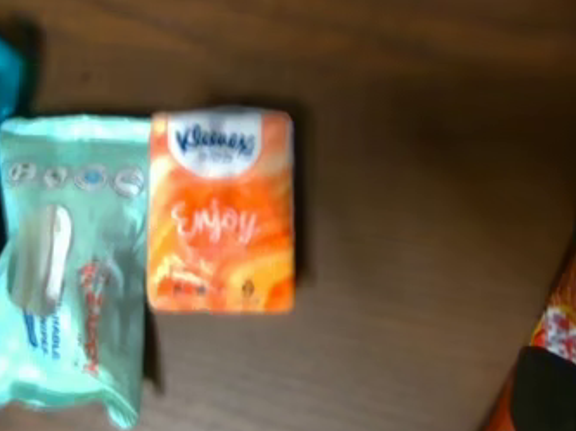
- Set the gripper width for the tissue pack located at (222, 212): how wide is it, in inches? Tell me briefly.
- The tissue pack located at (222, 212) is roughly 2.1 inches across.
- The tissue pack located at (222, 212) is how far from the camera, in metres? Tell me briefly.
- The tissue pack located at (222, 212) appears at a camera distance of 0.204 metres.
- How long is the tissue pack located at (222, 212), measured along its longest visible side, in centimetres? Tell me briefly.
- The span of the tissue pack located at (222, 212) along its longest direction is 7.6 centimetres.
